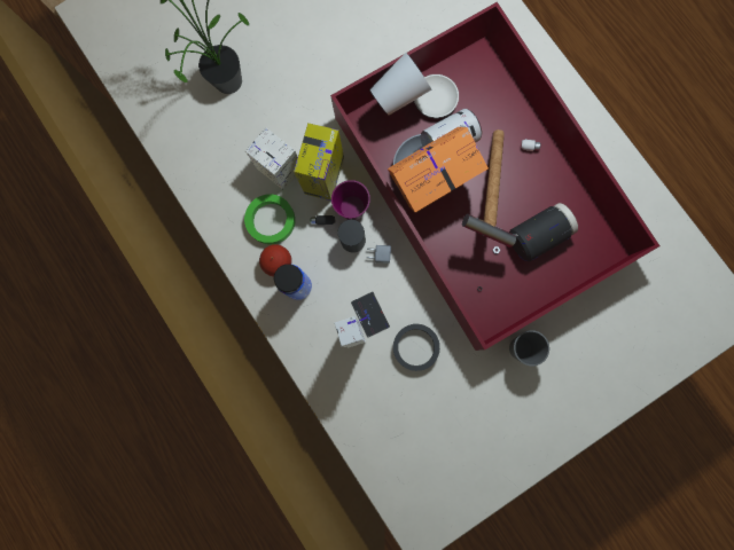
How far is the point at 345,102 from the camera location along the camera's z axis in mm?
1264

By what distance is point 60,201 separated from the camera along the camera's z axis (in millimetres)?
1972

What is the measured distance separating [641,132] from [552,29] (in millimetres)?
461

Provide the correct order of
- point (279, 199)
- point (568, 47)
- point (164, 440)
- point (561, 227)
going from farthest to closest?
point (568, 47), point (164, 440), point (279, 199), point (561, 227)

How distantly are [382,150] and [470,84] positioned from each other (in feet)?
0.82

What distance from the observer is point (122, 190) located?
1.25 meters

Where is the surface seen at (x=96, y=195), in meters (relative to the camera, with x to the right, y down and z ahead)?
(-0.493, -0.145, 1.078)

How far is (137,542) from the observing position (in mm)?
1819

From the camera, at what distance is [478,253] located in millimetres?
1277

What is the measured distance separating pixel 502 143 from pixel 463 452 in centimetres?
66.0

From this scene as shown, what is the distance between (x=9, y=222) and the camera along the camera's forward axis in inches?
77.45

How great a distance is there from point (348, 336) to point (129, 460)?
1.18 meters

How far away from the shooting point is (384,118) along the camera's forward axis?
1.32 m

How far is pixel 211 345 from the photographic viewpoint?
1.15m

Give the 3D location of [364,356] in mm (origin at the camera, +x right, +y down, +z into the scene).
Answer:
(-6, 175, 1257)

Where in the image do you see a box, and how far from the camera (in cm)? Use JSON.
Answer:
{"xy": [350, 332], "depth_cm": 104.7}

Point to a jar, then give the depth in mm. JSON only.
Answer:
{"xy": [544, 232], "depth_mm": 1200}

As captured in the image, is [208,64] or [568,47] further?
[568,47]

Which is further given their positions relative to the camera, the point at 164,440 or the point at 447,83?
the point at 164,440
